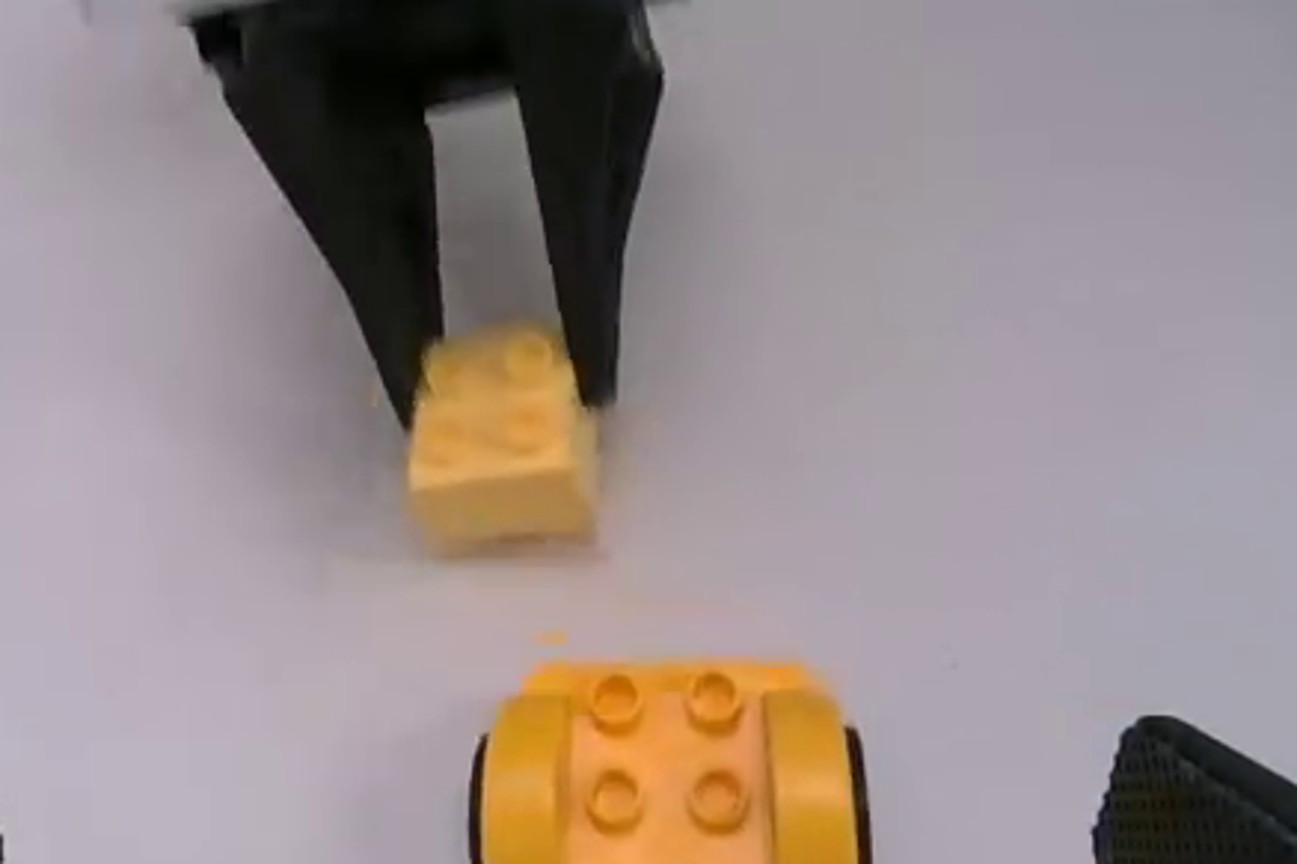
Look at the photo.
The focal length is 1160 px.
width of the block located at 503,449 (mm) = 35
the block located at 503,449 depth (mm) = 215
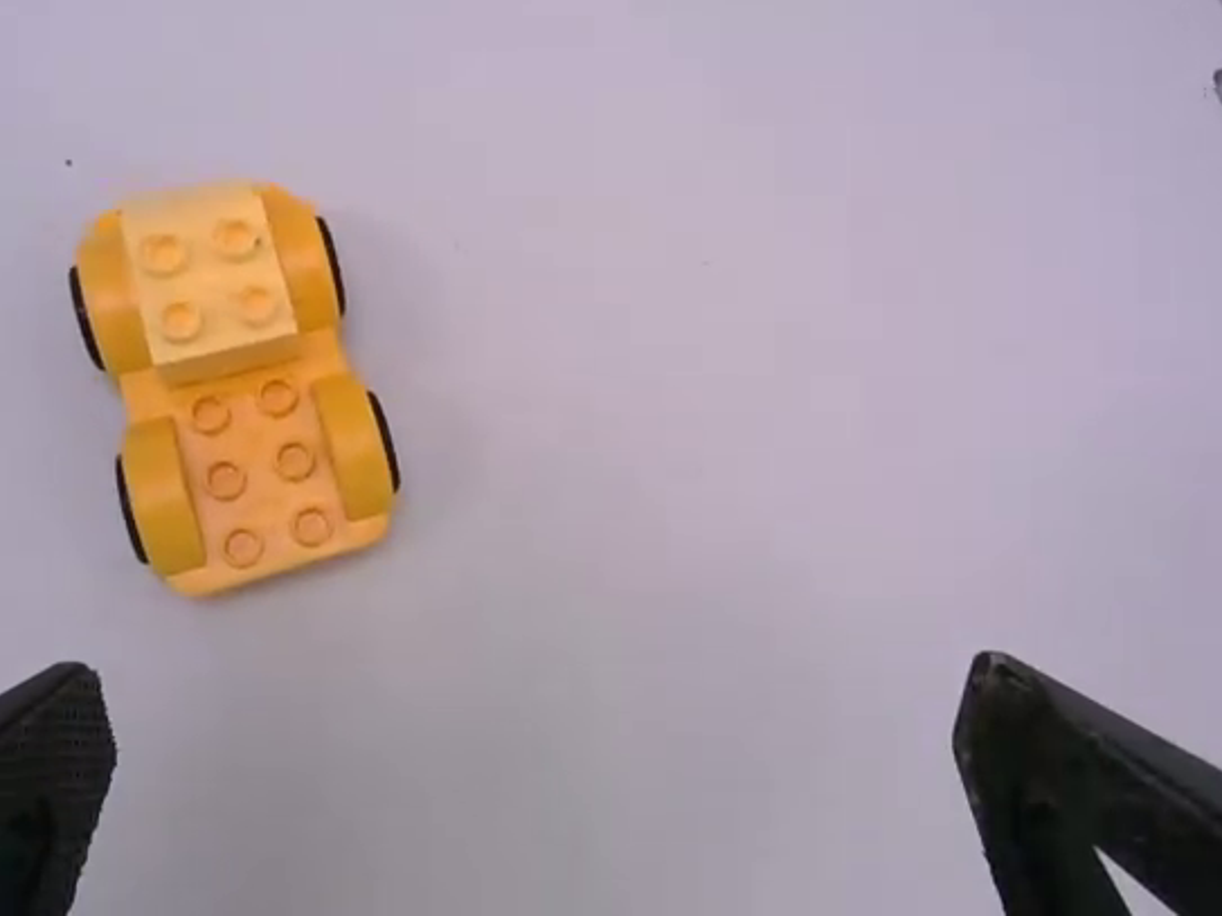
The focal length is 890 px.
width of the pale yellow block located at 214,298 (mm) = 31
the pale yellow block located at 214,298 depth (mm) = 191
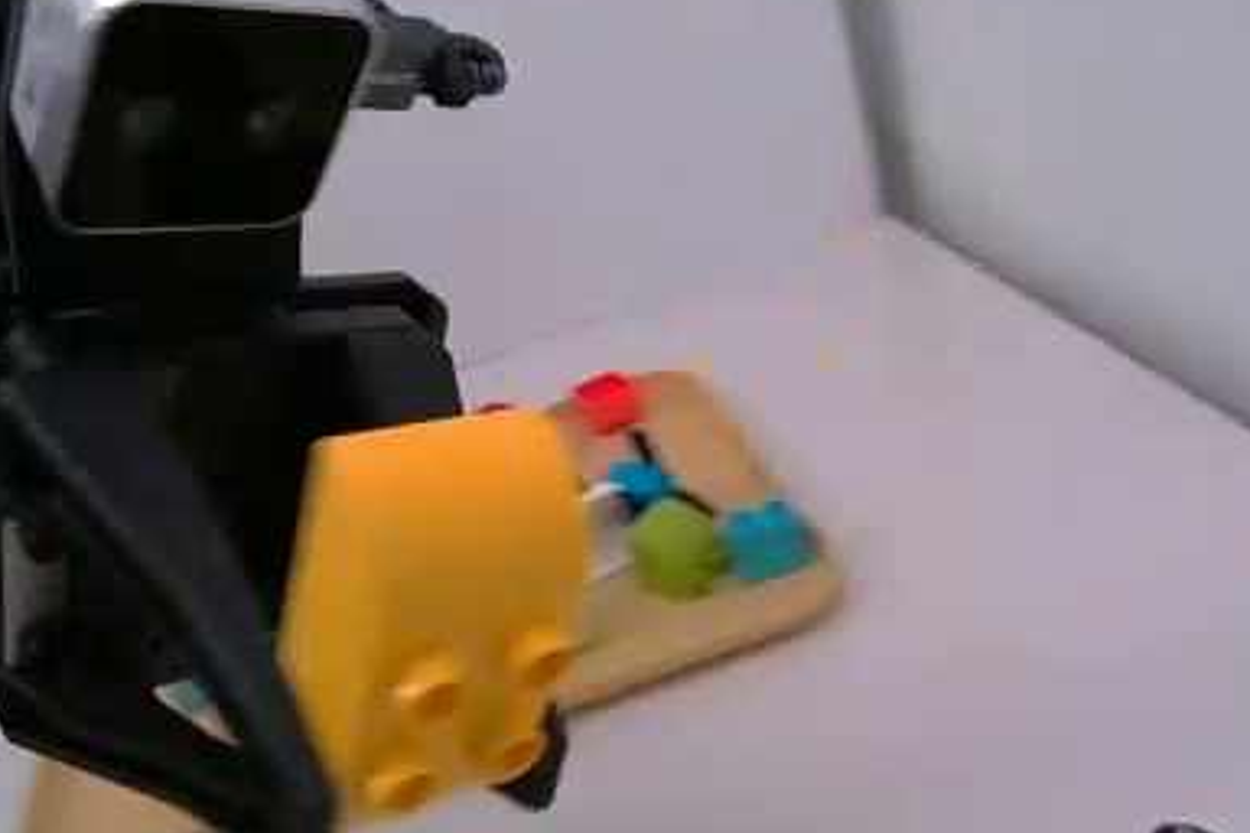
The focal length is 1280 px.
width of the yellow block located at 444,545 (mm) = 37
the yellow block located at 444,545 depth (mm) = 142
